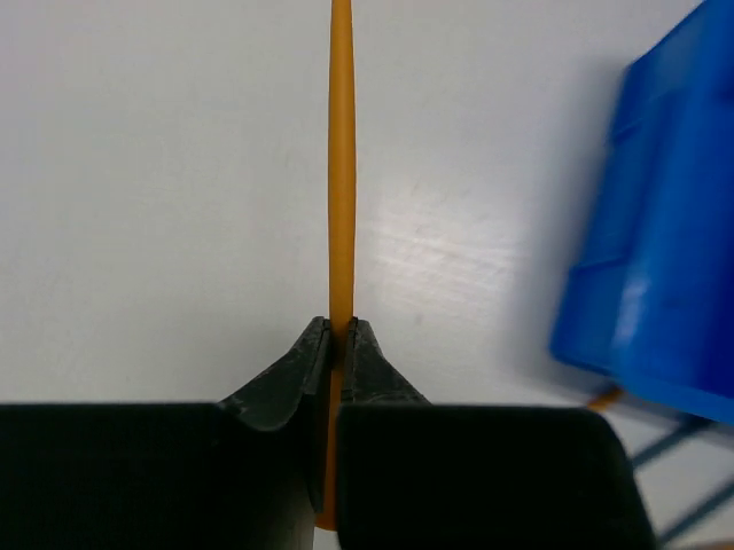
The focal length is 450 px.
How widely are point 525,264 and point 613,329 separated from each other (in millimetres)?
80

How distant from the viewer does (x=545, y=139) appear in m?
0.27

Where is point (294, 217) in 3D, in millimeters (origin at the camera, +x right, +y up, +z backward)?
(-39, 38, -273)

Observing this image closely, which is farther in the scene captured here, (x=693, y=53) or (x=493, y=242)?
(x=493, y=242)

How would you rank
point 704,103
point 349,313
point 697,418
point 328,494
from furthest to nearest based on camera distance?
point 697,418 → point 704,103 → point 349,313 → point 328,494

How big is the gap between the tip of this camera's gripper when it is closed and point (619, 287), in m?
0.13

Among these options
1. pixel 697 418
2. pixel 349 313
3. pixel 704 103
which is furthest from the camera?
pixel 697 418

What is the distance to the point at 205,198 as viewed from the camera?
27.5cm

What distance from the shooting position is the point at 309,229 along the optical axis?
0.894 ft

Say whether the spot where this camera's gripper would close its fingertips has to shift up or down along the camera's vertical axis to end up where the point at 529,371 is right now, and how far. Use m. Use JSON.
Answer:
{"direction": "down", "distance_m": 0.038}

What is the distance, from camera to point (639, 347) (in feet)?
0.60

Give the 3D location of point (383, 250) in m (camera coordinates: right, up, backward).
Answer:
(0.015, 0.017, -0.271)

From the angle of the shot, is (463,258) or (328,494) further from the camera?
(463,258)

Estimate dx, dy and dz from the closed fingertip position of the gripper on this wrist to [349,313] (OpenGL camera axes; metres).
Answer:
(0.003, 0.007, 0.014)

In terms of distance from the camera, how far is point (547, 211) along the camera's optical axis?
0.881ft

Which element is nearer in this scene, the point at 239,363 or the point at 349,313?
the point at 349,313

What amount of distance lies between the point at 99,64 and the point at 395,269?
0.746 feet

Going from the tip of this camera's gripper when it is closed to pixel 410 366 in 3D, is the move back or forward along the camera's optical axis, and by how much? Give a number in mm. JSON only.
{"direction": "forward", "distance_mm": 118}

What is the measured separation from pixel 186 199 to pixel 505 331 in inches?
8.22

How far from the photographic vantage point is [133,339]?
0.27 m

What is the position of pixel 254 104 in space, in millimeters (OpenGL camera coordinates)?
(-64, 108, -277)

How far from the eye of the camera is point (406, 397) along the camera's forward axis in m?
0.08

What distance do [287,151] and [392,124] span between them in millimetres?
66

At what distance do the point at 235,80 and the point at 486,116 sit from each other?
15.6cm

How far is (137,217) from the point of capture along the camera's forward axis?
0.28 m

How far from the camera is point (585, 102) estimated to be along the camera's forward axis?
0.27m

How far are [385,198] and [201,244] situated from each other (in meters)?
0.12
